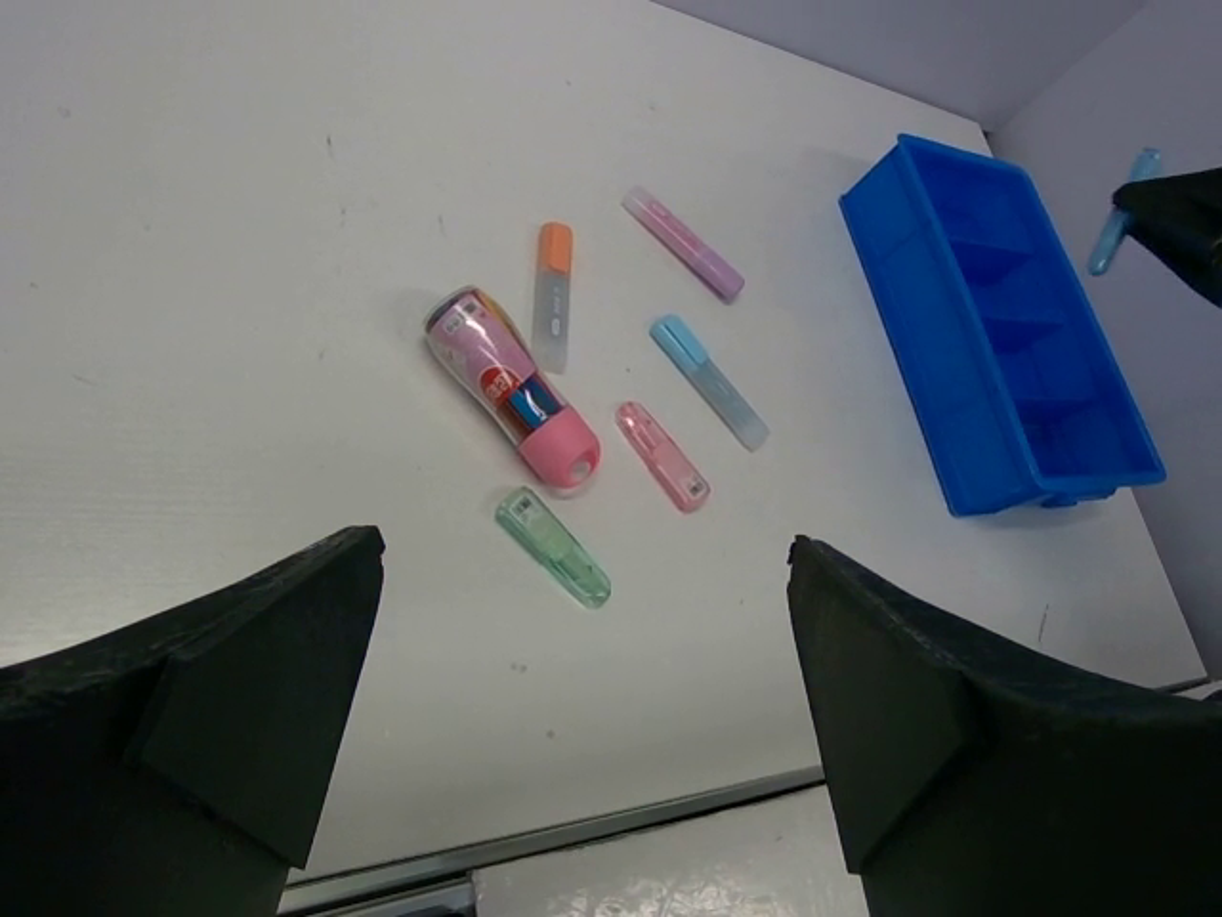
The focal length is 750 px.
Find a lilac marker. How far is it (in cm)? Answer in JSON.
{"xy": [642, 205], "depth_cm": 59.1}
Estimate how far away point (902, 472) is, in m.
0.63
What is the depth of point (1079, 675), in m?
0.08
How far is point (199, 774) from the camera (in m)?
0.09
